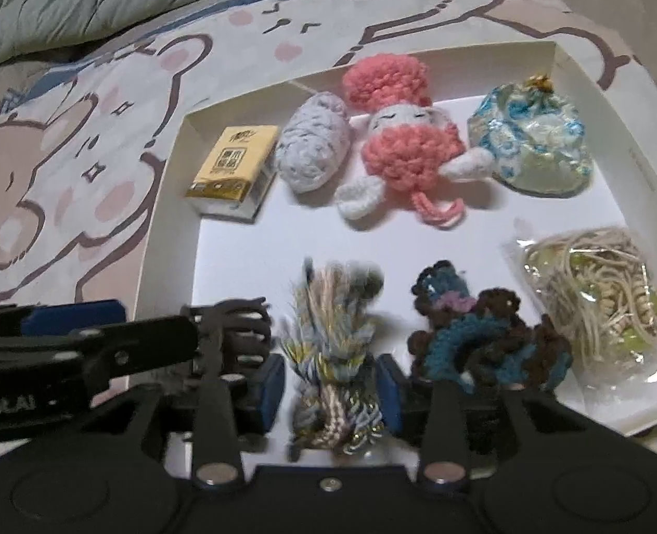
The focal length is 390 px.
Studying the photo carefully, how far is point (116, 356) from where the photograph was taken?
4.14 inches

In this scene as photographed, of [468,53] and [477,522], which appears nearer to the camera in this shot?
[477,522]

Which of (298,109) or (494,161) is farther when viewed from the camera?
(298,109)

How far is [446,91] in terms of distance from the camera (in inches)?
11.09

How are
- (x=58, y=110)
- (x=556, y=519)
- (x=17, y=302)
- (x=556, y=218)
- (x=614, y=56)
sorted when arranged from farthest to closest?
(x=58, y=110) > (x=17, y=302) > (x=614, y=56) > (x=556, y=218) > (x=556, y=519)

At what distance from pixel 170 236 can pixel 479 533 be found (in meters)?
0.26

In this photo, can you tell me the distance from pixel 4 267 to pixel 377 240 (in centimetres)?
44.8

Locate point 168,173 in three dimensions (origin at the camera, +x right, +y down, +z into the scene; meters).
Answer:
(-0.120, -0.069, 0.265)

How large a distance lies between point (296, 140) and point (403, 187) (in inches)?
3.10

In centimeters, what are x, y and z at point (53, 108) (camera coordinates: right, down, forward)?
(-46.5, -26.6, 48.9)

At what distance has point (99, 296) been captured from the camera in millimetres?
284

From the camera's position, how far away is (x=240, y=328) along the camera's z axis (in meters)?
0.19

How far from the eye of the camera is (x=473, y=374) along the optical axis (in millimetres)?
148

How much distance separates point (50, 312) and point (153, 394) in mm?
116

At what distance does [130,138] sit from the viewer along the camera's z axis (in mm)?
377

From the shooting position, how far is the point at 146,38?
0.47 meters

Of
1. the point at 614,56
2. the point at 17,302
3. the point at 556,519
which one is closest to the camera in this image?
the point at 556,519

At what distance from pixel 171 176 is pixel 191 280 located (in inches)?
3.17

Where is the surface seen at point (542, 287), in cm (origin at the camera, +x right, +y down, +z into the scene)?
(11.4, 1.1, 18.4)

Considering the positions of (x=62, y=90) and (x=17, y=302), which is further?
(x=62, y=90)

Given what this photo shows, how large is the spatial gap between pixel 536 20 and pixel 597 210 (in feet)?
0.78

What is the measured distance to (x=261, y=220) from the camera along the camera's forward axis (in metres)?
0.28

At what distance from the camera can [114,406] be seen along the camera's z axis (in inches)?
3.04
